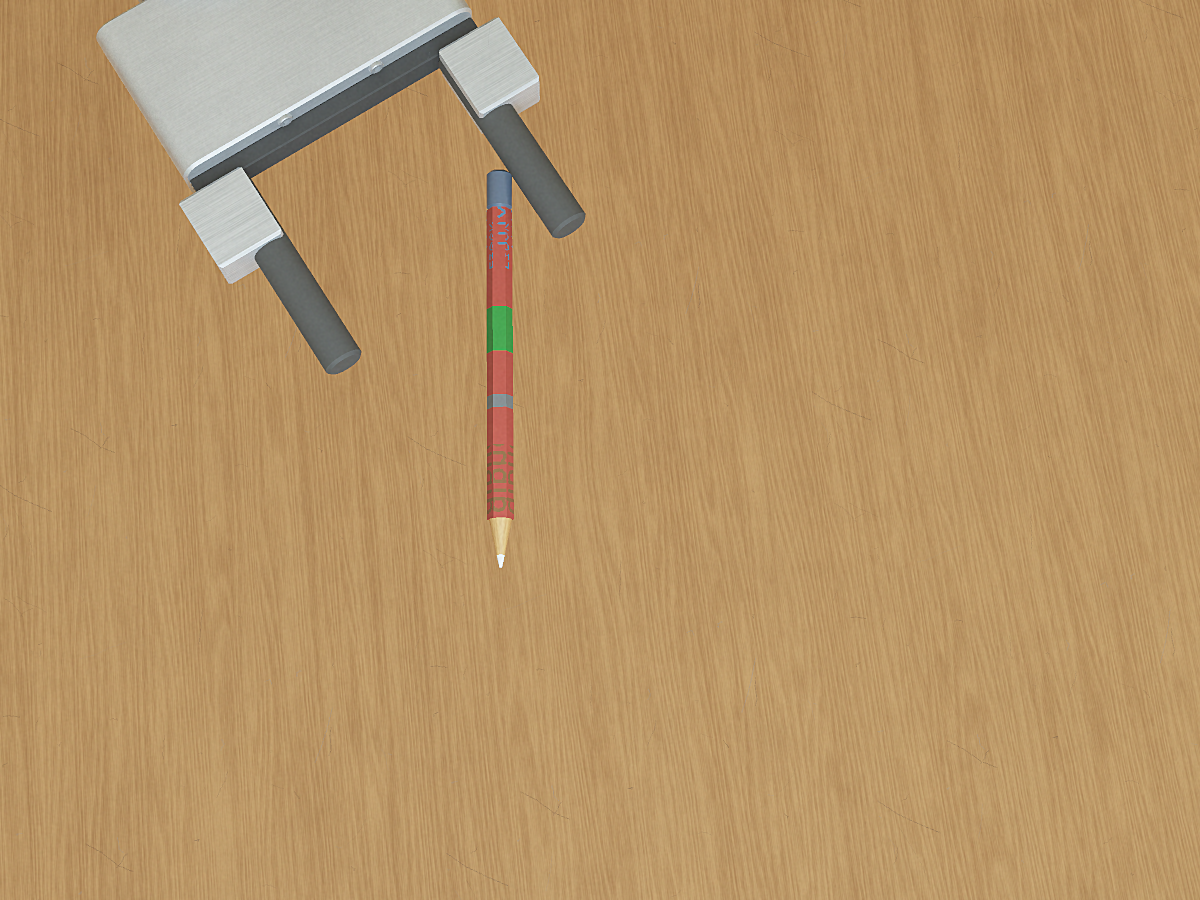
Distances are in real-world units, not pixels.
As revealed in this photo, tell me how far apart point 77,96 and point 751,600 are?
31.33 inches

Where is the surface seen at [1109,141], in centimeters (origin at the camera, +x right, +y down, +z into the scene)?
(48.4, -29.3, 166.5)

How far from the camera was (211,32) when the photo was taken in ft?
1.854

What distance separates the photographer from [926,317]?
161.4 centimetres

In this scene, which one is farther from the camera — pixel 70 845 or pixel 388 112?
pixel 388 112

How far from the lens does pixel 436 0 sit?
0.569m

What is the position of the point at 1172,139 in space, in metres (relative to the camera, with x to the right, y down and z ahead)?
(0.544, -0.295, 1.667)

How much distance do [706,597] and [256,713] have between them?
40.2cm

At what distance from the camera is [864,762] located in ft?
4.924

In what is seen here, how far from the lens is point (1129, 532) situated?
5.116 feet

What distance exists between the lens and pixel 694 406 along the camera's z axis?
158.8 centimetres

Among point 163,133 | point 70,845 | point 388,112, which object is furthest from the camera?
point 388,112

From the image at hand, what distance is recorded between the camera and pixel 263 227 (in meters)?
0.555

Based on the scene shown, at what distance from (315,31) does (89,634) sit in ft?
3.492

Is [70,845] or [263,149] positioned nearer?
[263,149]

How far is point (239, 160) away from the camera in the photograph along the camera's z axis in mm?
564

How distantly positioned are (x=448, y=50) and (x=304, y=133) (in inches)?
2.12

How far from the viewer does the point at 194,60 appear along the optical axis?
56.3 centimetres

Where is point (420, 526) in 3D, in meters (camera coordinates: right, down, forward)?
(-0.159, 0.068, 1.555)

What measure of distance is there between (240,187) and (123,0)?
48.93 inches

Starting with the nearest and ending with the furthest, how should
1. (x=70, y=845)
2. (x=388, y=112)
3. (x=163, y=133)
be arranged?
(x=163, y=133) → (x=70, y=845) → (x=388, y=112)

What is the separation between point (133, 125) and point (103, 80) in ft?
0.187
